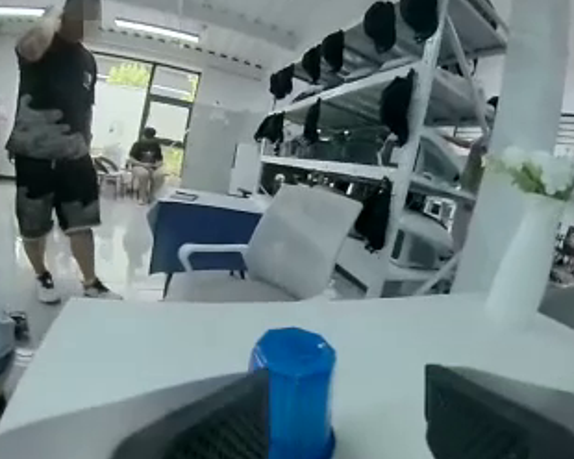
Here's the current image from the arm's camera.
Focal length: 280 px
Input: What's the z-distance of the blue plastic cup from the camera?
Output: Somewhere near 13.5 cm.
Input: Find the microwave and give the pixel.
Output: I can't answer that: there isn't a microwave in the photo.
Input: More than 98 cm between the camera and pixel (193, 197)? Write 1 for yes and 0 for no.
Output: 1
